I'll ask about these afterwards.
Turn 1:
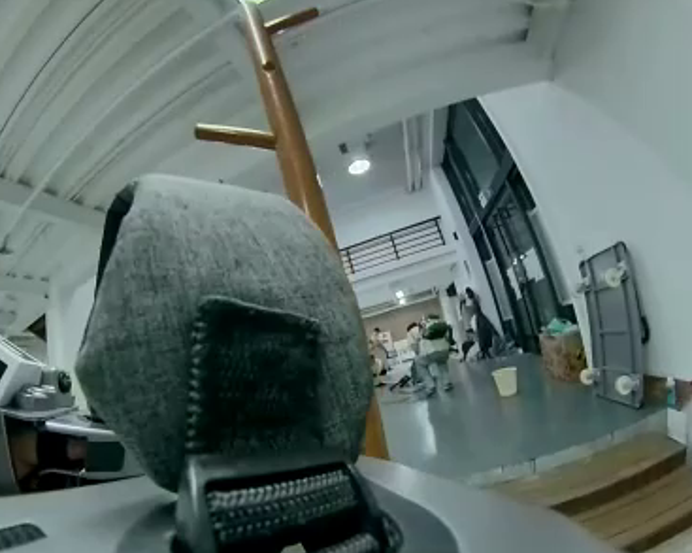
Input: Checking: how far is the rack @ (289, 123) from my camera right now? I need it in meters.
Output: Approximately 0.27 m.
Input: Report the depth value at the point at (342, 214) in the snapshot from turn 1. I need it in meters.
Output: Approximately 6.00 m.
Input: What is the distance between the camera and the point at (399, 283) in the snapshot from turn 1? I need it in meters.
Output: Approximately 5.57 m.
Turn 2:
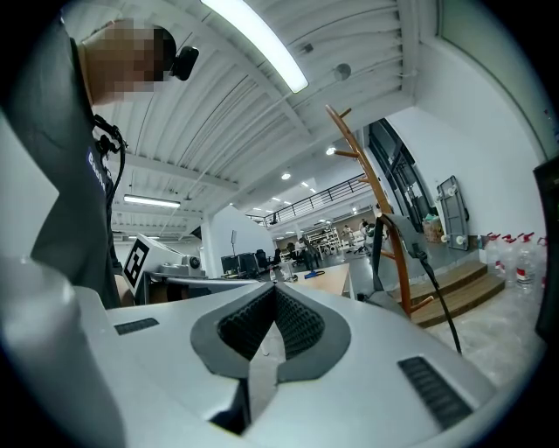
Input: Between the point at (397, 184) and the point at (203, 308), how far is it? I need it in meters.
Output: Approximately 5.69 m.
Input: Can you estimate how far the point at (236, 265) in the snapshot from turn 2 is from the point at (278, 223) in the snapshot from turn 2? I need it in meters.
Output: Approximately 2.52 m.
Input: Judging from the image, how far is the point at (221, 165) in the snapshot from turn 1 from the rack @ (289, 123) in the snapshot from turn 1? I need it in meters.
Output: Approximately 2.11 m.
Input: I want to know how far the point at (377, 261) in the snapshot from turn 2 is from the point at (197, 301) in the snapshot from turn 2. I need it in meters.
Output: Approximately 0.45 m.
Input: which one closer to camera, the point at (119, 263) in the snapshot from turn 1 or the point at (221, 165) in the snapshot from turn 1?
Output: The point at (119, 263) in the snapshot from turn 1.
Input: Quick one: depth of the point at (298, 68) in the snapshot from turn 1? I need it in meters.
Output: Approximately 1.60 m.
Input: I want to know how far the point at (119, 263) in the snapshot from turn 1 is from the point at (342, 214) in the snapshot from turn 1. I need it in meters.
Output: Approximately 6.07 m.
